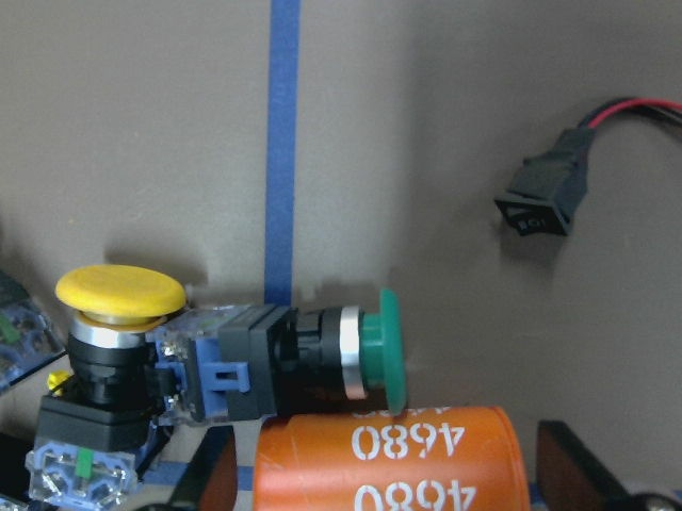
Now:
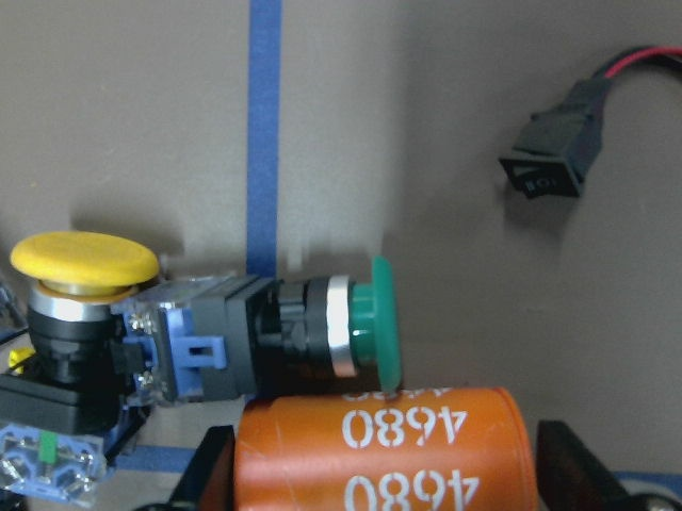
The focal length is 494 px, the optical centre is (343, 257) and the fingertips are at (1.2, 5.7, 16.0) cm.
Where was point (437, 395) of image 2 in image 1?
[438, 413]
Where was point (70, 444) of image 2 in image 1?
[105, 460]
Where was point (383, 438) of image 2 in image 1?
[389, 451]
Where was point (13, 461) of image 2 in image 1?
[52, 476]
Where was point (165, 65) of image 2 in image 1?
[192, 114]
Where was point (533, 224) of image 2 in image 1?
[526, 258]
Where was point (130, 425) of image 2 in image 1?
[157, 442]
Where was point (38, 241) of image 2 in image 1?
[80, 275]
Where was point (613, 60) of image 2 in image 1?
[597, 110]
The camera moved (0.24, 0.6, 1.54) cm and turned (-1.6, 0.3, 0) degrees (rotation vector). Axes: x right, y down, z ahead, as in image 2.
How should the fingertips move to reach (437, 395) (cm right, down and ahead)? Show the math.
Match in image 1: (438, 413)
Lens distortion: small
Without the rotation = (438, 413) rotated by (1.6, -0.3, 0) degrees = (435, 398)
Parallax in y = 398 − 395 = 3 px, too small to triangulate
Depth by eye ≈ 14.5 cm
Right of the camera = (x − centre x) × depth ÷ focal length = (437 − 343) × 14.5 ÷ 494 = 2.8 cm
Down from the camera = (y − centre y) × depth ÷ focal length = (395 − 257) × 14.5 ÷ 494 = 4.1 cm
Offset = (right, down, depth) − fingertips = (2.8, 4.1, 14.5) − (1.2, 5.7, 16.0) = (1.6, -1.6, -1.5) cm
Is that point where the fingertips would close? no
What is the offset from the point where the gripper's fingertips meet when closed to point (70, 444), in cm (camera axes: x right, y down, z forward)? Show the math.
Match in image 1: (105, 460)
Lens distortion: small
Without the rotation = (105, 460) rotated by (1.6, -0.3, 0) degrees = (104, 445)
Parallax in x = 104 − 70 = 34 px
Pixels from centre = 104 − 343 = -239 px
Depth = (focal length × move right − pixels from centre × move ahead) ÷ parallax = (494 × 0.24 − (-239) × 1.54) ÷ 34 = (118.56 − (-368.06)) ÷ 34 = 486.62 ÷ 34 = 14.3 cm
Right of the camera = (x − centre x) × depth ÷ focal length = (70 − 343) × 14.3 ÷ 494 = -7.9 cm
Down from the camera = (y − centre y) × depth ÷ focal length = (444 − 257) × 14.3 ÷ 494 = 5.4 cm
Offset = (right, down, depth) − fingertips = (-7.9, 5.4, 14.3) − (1.2, 5.7, 16.0) = (-9.1, -0.3, -1.7) cm
Is that point where the fingertips would close? no
